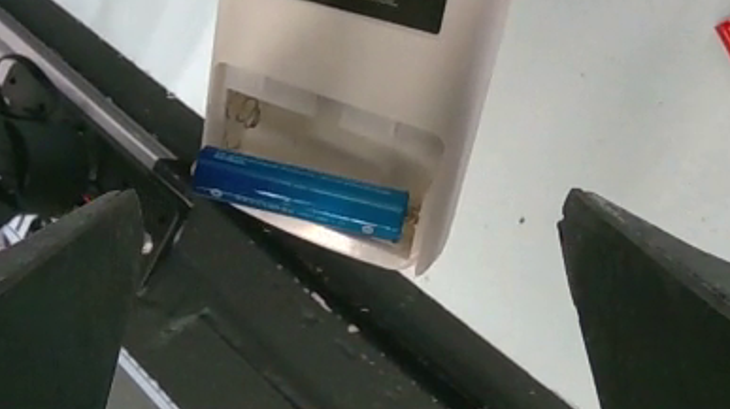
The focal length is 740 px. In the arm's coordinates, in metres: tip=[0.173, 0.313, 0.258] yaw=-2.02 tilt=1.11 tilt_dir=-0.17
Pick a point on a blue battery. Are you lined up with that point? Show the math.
Blue battery: pixel (227, 176)
Going straight down, the gripper lands at: (349, 206)
Offset right in the image: about -0.020 m
Offset up in the image: about 0.006 m
Image right, in the arm's axes = (cos(yaw), sin(yaw)) = (cos(-2.02), sin(-2.02)) = (-0.434, -0.901)
Image up, in the arm's axes = (-sin(yaw), cos(yaw)) = (0.901, -0.434)
Move = offset right * image right + offset up * image up = -0.020 * (-0.434, -0.901) + 0.006 * (0.901, -0.434) = (0.014, 0.015) m
New position = tip + move = (0.173, 0.313) + (0.014, 0.015) = (0.187, 0.328) m
Distance to move = sqrt(0.014^2 + 0.015^2) = 0.021 m
Lined up (within 0.02 m)? 0.021 >= 0.02, so no
